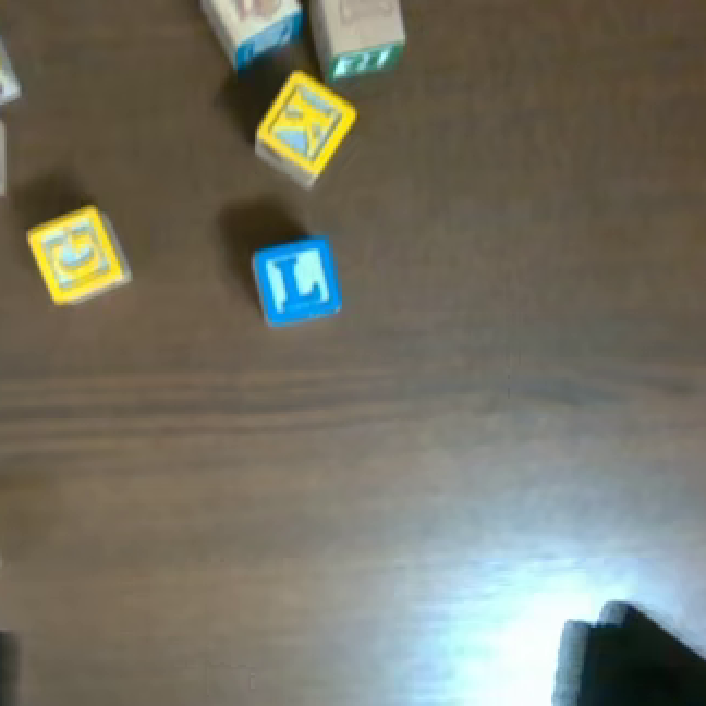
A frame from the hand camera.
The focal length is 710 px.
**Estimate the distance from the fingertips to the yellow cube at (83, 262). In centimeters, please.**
22.3cm.

